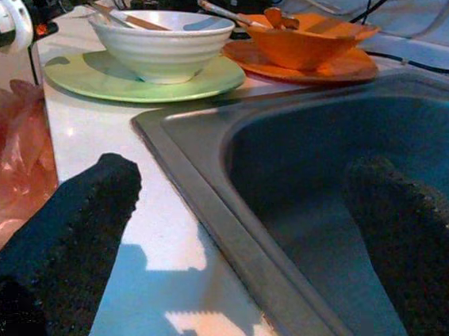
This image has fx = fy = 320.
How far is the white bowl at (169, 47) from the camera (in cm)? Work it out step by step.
Real size ~ 12.6 cm
Endpoints: (103, 44), (220, 50)
Apparent size = sqrt((220 - 103)**2 + (50 - 44)**2) = 117 px
Distance = focal length * real size / apparent size = 320 * 12.6 / 117 = 34.5 cm
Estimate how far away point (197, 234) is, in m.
0.176
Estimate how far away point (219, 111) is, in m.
0.319
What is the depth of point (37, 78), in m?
0.820
